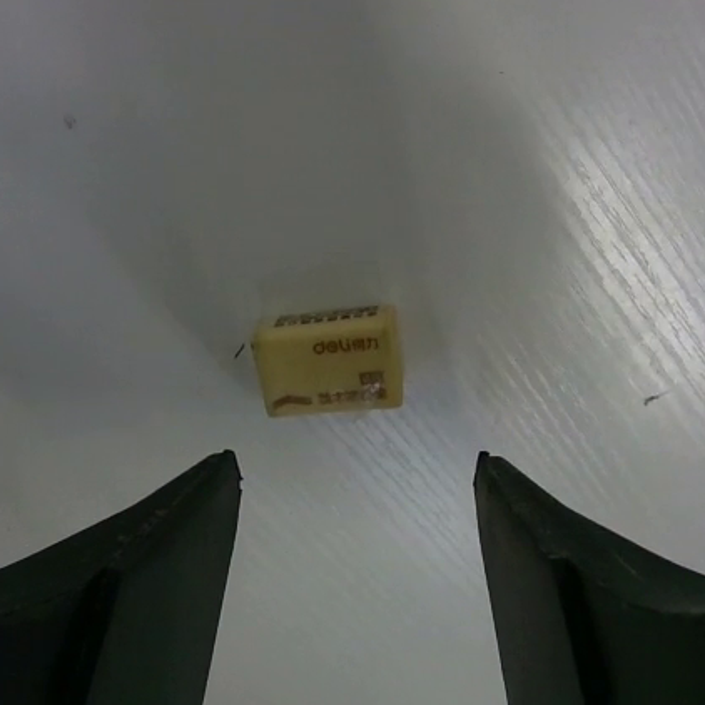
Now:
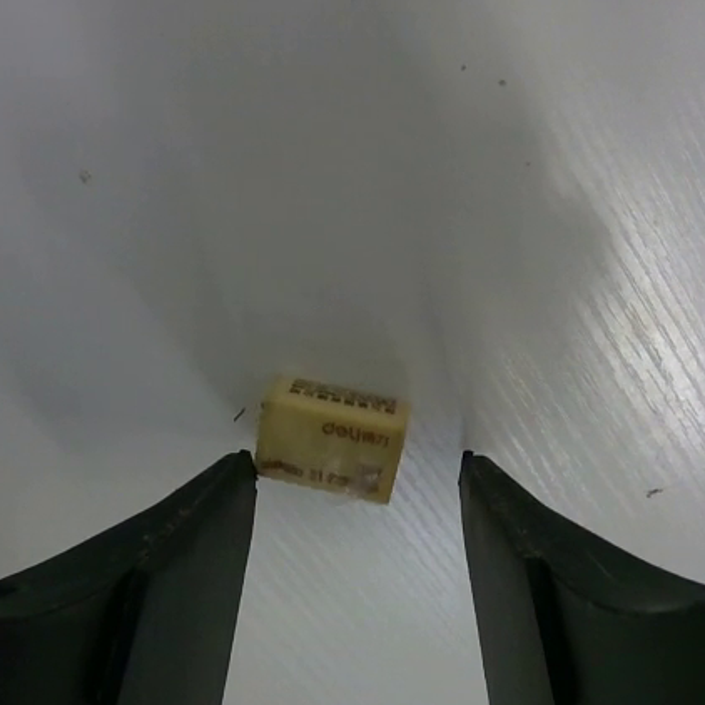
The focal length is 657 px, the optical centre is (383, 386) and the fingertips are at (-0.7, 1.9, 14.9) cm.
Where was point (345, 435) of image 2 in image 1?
[336, 349]
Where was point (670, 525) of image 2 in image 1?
[669, 432]
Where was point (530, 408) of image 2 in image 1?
[522, 321]
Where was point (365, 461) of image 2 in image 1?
[364, 370]
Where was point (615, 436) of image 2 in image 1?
[608, 345]
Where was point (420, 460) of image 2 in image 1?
[418, 383]
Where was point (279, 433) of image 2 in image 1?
[275, 370]
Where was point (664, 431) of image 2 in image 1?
[655, 336]
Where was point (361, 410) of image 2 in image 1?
[345, 321]
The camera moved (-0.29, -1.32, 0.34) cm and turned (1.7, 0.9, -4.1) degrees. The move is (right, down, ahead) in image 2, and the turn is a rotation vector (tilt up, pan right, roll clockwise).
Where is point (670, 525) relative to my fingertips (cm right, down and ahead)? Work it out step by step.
Same point in image 1: (669, 432)
Lens distortion: small
Without the rotation = (669, 432) rotated by (-1.7, -0.9, 4.1) degrees = (653, 471)
Parallax in y = 471 - 525 = -54 px
Pixels from centre = 471 - 386 = 85 px
Depth = (focal length * move down - pixels from centre * move ahead) / parallax = (657 * (-1.32) - 85 * 0.34) / (-54) = (-867.24 - 28.9) / (-54) = -896.14 / (-54) = 16.6 cm
Right of the camera = (x - centre x) * depth / focal length = (670 - 383) * 16.6 / 657 = 7.3 cm
Down from the camera = (y - centre y) * depth / focal length = (525 - 386) * 16.6 / 657 = 3.5 cm
Offset = (right, down, depth) - fingertips = (7.3, 3.5, 16.6) - (-0.7, 1.9, 14.9) = (8.0, 1.6, 1.7) cm
Would the fingertips close on that exact spot? no
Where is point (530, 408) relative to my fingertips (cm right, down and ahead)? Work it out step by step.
Same point in image 1: (522, 321)
Lens distortion: small
Without the rotation = (522, 321) rotated by (-1.7, -0.9, 4.1) degrees = (515, 350)
Parallax in y = 350 - 408 = -58 px
Pixels from centre = 350 - 386 = -36 px
Depth = (focal length * move down - pixels from centre * move ahead) / parallax = (657 * (-1.32) - (-36) * 0.34) / (-58) = (-867.24 - (-12.24)) / (-58) = -855 / (-58) = 14.7 cm
Right of the camera = (x - centre x) * depth / focal length = (530 - 383) * 14.7 / 657 = 3.3 cm
Down from the camera = (y - centre y) * depth / focal length = (408 - 386) * 14.7 / 657 = 0.5 cm
Offset = (right, down, depth) - fingertips = (3.3, 0.5, 14.7) - (-0.7, 1.9, 14.9) = (4.0, -1.4, -0.2) cm
Would the fingertips close on that exact spot? maybe
